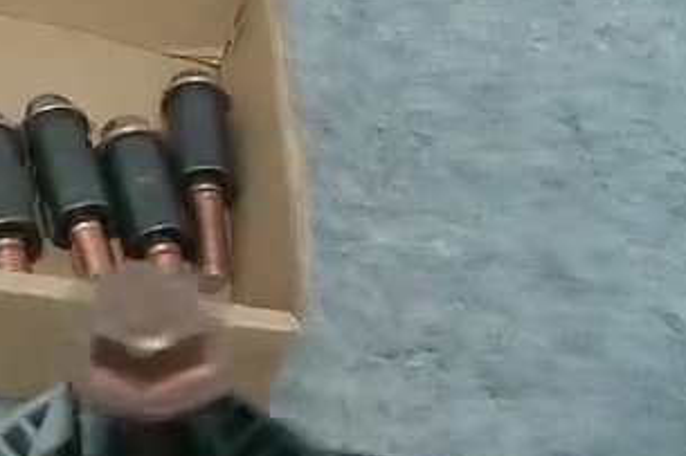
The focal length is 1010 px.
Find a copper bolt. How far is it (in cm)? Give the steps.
Location: (149, 353)
Edges: (135, 418), (180, 275)
Size in pixels = sqrt((180 - 135)**2 + (418 - 275)**2) = 150 px
Actual size ~ 1.8 cm
Depth = focal length * actual size / size in pixels = 1010 * 1.8 / 150 = 12.1 cm
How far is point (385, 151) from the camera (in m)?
0.34
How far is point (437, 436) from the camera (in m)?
0.26
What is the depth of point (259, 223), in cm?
26.6
